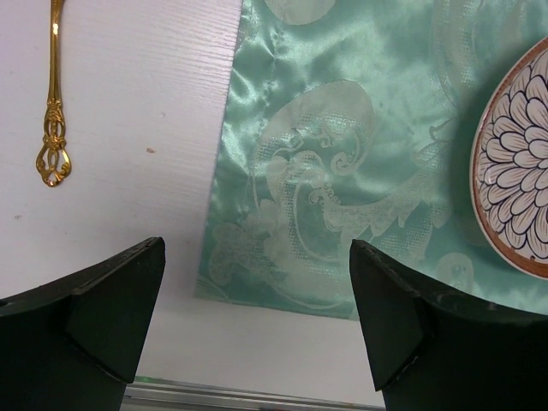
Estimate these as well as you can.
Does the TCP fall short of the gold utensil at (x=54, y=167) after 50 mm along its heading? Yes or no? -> Yes.
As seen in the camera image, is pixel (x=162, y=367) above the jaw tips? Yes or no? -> No.
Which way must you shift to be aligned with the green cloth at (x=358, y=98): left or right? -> Going by the photo, right.
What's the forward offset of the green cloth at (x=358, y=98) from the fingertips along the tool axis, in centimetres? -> Looks like 15.1 cm.
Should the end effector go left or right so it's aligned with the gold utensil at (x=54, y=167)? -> My answer: left.
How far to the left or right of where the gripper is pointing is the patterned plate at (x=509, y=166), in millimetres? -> Estimate: 206 mm right.
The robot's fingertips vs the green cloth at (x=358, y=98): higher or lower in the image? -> The robot's fingertips are lower in the image.
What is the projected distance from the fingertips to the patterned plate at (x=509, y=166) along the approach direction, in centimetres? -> 12.3 cm ahead.
